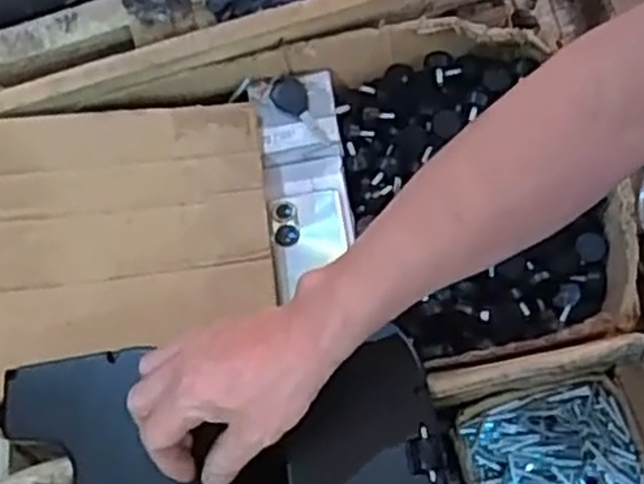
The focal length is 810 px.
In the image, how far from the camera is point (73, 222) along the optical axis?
75.2 cm

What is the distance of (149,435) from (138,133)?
31.4 cm

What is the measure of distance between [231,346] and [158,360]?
2.68 inches

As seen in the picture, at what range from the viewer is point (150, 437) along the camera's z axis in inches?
22.19

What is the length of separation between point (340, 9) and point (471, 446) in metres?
0.425

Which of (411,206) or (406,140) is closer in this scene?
(411,206)

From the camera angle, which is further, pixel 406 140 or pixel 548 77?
pixel 406 140

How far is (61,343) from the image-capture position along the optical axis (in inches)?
28.11

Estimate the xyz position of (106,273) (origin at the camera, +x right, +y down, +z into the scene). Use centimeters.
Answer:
(-18.9, 2.6, 73.2)

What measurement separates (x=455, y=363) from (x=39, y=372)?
0.324 meters

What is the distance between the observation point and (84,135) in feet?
2.507

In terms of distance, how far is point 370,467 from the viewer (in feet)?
1.908

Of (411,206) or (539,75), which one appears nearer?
(539,75)

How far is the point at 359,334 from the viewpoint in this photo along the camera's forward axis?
0.529 m

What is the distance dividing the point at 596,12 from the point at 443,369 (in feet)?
1.849

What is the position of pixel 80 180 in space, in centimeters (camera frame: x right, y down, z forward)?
(-22.1, -5.8, 76.0)

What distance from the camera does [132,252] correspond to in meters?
0.737

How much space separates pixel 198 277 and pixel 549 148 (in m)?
0.380

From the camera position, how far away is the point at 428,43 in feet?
2.594

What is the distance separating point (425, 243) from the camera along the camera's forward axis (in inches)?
19.94

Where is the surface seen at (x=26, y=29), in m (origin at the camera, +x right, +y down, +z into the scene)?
(-0.308, -0.223, 0.855)

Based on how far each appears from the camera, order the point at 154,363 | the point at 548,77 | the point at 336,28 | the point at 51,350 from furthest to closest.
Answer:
the point at 336,28 → the point at 51,350 → the point at 154,363 → the point at 548,77

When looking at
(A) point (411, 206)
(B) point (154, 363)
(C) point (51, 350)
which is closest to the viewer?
(A) point (411, 206)
